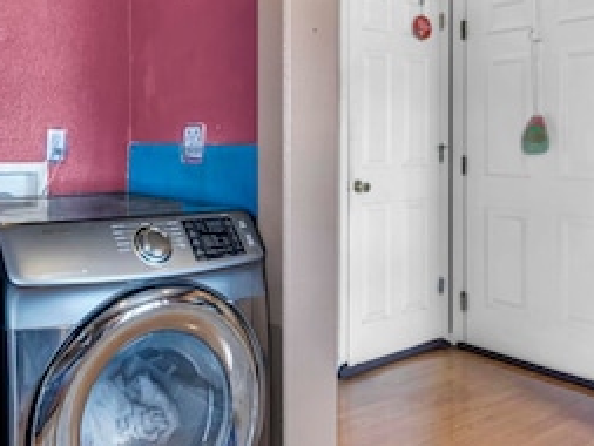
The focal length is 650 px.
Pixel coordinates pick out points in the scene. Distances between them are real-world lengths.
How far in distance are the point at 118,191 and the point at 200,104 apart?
489 millimetres

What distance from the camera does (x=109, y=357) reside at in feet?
4.22

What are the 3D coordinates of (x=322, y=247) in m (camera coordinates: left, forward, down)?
(-0.05, 1.76, 0.06)

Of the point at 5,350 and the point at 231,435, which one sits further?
the point at 231,435

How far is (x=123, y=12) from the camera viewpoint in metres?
2.10

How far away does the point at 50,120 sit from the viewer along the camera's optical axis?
1.95m

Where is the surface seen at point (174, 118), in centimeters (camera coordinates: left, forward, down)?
(38, 196, -32)

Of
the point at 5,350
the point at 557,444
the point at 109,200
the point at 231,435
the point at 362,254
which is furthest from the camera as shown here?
the point at 362,254

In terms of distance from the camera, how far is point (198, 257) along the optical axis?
4.82ft

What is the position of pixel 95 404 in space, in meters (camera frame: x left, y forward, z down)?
(0.44, 1.38, 0.39)

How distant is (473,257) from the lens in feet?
12.6

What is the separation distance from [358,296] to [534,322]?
0.86 meters

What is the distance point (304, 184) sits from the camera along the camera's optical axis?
1.68 metres

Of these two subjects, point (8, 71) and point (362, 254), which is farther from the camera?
point (362, 254)

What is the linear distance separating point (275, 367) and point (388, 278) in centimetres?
190

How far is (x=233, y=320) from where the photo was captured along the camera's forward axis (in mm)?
1499

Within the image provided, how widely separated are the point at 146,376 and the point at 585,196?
2.55 metres

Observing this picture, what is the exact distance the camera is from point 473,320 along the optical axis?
3856 mm

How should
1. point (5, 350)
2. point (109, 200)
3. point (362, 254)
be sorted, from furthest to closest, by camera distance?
point (362, 254) → point (109, 200) → point (5, 350)

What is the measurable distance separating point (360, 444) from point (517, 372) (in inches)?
49.6

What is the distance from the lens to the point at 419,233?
145 inches

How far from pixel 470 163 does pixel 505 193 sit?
232 millimetres

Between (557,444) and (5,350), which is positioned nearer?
(5,350)
